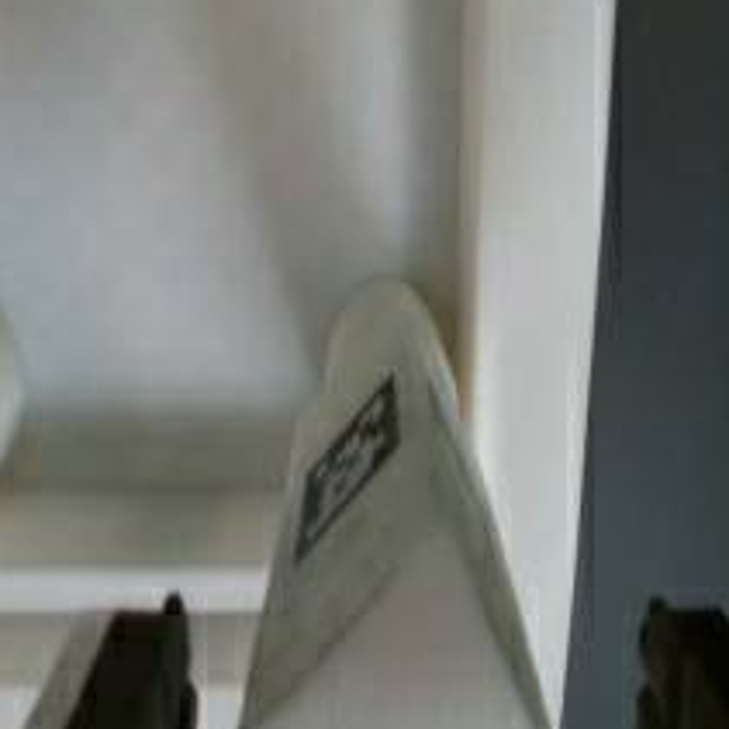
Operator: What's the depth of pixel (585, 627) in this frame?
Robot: 166 millimeters
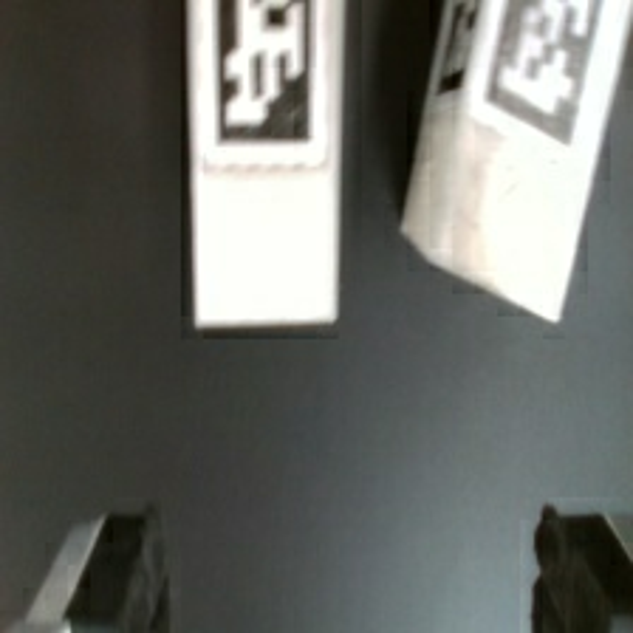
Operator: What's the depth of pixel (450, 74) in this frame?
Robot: 103 millimeters
